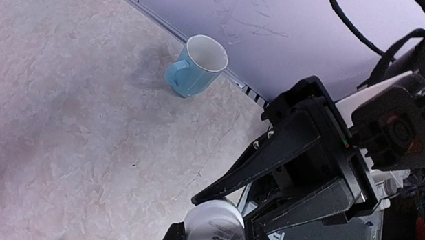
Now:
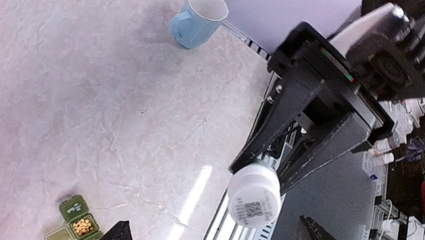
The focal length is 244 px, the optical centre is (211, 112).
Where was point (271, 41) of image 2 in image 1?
[271, 89]
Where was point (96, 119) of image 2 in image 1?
[85, 170]
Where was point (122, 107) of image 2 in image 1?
[112, 158]
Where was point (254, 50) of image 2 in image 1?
[251, 98]
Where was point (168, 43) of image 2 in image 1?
[163, 90]
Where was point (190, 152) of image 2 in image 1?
[182, 208]
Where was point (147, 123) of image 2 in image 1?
[138, 176]
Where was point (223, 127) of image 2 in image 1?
hidden
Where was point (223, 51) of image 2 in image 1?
[220, 100]
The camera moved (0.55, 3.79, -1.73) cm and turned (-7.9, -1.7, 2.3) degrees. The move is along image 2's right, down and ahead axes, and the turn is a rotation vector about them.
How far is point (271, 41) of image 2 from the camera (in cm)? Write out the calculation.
In image 1: (271, 89)
Lens distortion: too large to triangulate
Depth by eye ≈ 63.8 cm
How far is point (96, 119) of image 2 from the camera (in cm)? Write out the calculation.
In image 1: (85, 170)
Lens distortion: too large to triangulate
Depth by eye ≈ 37.1 cm
